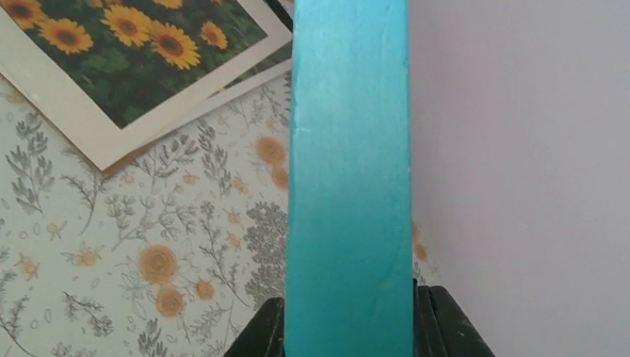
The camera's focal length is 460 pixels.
Is the spot at pixel (112, 152) nearer to the point the photo was taken from than the spot at pixel (404, 249)?
Answer: No
If I drew a straight line from the spot at pixel (563, 65) to the spot at pixel (305, 257), how long would it be in cm? Roughly is fine. Write numbers in words.
Answer: Sixty centimetres
how far is it the spot at pixel (112, 152) to the spot at pixel (598, 142)
(Unit: cm) Roughly is fine. Write numbers in words.
Answer: Fifty-six centimetres
How far is the spot at pixel (574, 244) from where the picture was taken in cm? Roughly is fine. Write numbers in words.
Answer: Fifty-six centimetres
Checking: how far is the spot at pixel (558, 161) from my camera right now in cm? Roughly is fine. Write numbers in words.
Answer: Fifty-seven centimetres
I'd like the distance from the camera to the spot at pixel (598, 142). (Unit: cm) Roughly is fine. Write numbers in words.
Answer: Fifty-three centimetres
camera to the spot at pixel (305, 257) distance pls
(Unit: cm) Roughly is fine. Write numbers in words.
Answer: Seven centimetres
Checking: how far is the spot at pixel (558, 161) from the spot at pixel (404, 249) in cm? Roughly is fine. Write numbers in words.
Answer: Fifty-nine centimetres
